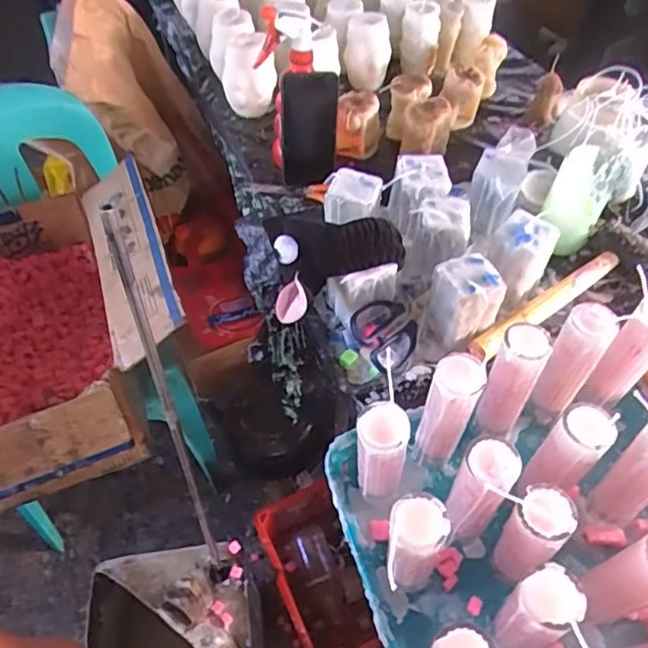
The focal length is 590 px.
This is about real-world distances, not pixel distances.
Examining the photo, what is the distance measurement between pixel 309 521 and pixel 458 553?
784mm

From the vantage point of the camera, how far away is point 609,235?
2.457 feet

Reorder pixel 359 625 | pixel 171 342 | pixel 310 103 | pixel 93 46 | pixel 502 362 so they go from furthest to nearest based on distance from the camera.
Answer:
pixel 171 342
pixel 359 625
pixel 93 46
pixel 310 103
pixel 502 362

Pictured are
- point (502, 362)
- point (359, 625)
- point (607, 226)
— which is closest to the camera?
point (502, 362)

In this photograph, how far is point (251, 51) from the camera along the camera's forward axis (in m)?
0.91

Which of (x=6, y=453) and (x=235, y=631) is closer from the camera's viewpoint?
(x=6, y=453)

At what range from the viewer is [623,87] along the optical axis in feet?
2.61

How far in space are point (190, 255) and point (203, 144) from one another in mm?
225

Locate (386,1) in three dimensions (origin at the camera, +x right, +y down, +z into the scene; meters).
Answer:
(0.109, -0.566, 1.040)

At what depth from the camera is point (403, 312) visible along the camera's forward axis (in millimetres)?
698

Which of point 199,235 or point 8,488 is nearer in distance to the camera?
point 8,488

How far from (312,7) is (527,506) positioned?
100.2 cm

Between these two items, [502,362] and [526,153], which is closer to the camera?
[502,362]

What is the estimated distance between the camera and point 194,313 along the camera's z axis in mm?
1315

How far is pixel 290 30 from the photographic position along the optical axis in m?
0.77

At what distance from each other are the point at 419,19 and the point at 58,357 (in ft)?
2.80

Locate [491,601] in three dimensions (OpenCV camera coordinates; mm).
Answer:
(153, 253, 541)

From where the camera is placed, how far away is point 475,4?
3.303ft

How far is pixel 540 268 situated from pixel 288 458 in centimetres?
80.4

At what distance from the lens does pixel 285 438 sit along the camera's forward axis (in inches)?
51.42

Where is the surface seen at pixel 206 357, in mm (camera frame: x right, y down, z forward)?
(-281, 81, 1414)

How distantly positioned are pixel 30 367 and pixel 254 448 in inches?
19.80

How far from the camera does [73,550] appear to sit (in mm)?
1311
